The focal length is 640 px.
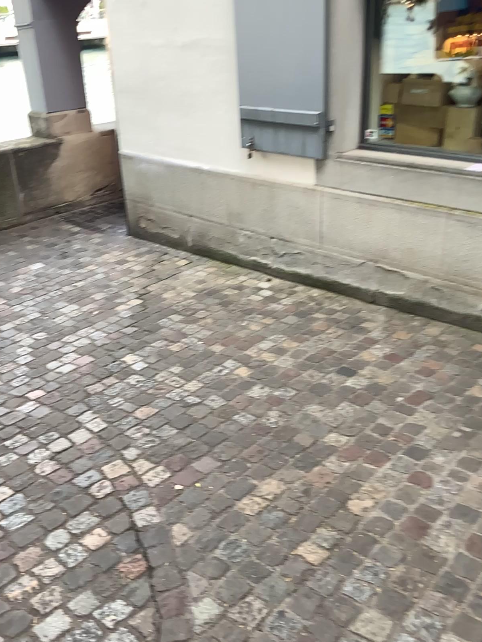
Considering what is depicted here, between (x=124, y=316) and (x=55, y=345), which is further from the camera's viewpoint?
(x=124, y=316)

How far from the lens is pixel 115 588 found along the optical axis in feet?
6.45

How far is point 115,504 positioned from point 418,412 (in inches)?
52.7

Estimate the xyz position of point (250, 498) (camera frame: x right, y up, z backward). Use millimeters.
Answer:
(34, -649, -2326)

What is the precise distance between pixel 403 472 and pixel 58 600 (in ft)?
4.22

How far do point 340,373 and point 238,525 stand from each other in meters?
1.16

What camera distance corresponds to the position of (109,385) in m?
3.20

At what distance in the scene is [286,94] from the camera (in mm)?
3729

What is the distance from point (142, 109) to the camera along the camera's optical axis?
15.7ft

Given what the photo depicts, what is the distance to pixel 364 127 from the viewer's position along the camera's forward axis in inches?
156

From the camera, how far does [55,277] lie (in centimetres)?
467

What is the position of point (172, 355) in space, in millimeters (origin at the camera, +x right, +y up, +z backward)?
(-371, -185, -3456)

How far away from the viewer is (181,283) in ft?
14.6

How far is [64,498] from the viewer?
2.40 m

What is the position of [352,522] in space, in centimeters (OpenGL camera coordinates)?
(38, -69, -217)

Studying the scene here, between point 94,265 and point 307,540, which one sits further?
point 94,265

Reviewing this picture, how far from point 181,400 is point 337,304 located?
1.35 metres

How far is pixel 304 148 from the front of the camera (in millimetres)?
3803

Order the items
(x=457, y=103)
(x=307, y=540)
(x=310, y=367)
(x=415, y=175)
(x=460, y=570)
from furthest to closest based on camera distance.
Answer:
(x=457, y=103)
(x=415, y=175)
(x=310, y=367)
(x=307, y=540)
(x=460, y=570)

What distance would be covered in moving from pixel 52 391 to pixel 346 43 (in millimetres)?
2496

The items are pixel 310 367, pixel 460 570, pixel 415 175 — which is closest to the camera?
pixel 460 570

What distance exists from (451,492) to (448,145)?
228 centimetres
